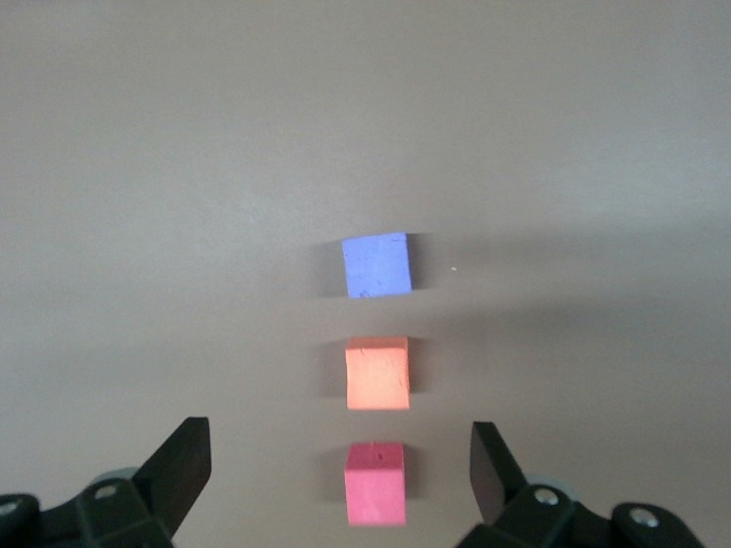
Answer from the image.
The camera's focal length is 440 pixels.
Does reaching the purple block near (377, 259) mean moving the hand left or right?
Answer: right
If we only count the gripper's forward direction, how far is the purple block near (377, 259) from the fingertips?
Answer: 26.7 centimetres
